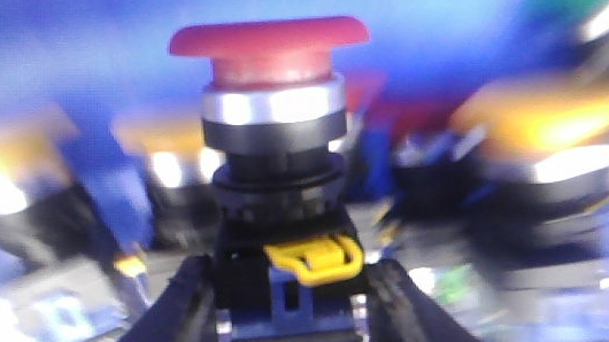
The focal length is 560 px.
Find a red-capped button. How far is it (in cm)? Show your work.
Pixel: (267, 54)
Edges: (267, 22), (271, 86)
Apparent size = sqrt((271 - 267)**2 + (86 - 22)**2) = 64 px
Real size ~ 1.1 cm
Distance = focal length * real size / apparent size = 560 * 1.1 / 64 = 9.6 cm
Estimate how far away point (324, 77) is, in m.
0.108
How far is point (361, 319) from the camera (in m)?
0.113
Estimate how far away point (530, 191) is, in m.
0.151
